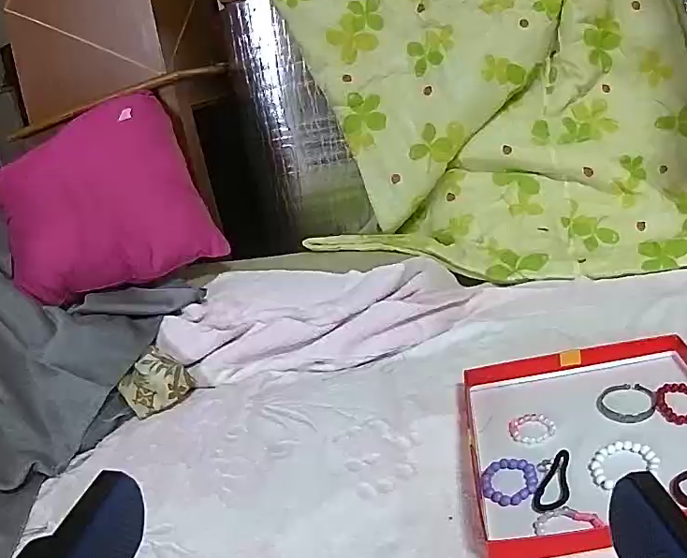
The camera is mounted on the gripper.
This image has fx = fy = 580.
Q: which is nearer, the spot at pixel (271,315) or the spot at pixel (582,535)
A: spot at pixel (582,535)
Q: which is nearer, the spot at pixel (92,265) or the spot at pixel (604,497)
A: spot at pixel (604,497)
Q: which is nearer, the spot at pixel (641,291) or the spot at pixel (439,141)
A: spot at pixel (641,291)
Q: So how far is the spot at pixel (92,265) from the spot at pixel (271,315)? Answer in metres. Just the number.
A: 0.329
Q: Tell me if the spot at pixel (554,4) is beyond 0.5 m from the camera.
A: yes
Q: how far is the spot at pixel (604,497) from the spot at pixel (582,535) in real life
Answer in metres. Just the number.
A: 0.067
